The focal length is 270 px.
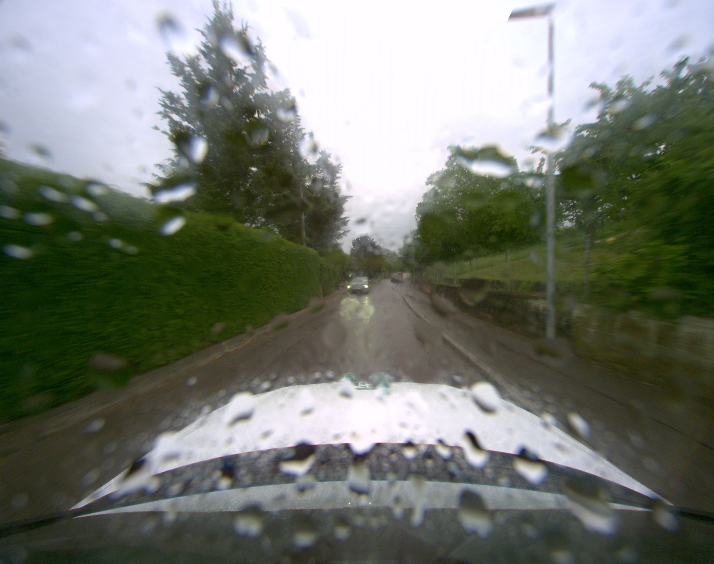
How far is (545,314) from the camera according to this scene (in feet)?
16.7

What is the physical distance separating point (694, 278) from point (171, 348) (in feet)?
22.9

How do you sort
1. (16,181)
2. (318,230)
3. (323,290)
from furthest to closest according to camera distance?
(318,230) > (323,290) > (16,181)

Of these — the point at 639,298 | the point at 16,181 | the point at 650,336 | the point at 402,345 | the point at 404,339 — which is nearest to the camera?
the point at 16,181

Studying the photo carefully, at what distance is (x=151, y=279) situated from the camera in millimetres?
3818

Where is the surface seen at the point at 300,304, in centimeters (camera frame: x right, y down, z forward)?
(-251, 95, 1081)

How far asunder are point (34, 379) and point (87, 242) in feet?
4.75

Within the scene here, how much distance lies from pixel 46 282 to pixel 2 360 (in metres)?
0.77

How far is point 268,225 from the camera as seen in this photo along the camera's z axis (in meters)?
18.6

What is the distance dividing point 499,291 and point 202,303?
292 inches

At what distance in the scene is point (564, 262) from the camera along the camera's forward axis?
851 centimetres

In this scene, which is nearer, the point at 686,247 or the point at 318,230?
the point at 686,247

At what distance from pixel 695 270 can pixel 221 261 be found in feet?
23.9

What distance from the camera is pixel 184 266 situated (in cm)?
444

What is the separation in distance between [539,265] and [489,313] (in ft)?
11.2

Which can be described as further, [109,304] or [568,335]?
[568,335]

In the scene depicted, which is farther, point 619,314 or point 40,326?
point 619,314

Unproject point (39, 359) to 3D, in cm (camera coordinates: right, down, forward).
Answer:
(-322, 78, 267)

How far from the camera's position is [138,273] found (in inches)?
143

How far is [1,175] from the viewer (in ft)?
8.08

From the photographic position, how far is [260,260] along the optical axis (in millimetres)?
7195

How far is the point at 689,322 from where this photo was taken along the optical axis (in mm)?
2970

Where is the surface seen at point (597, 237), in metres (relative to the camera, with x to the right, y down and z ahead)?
(3.70, -0.67, 4.20)
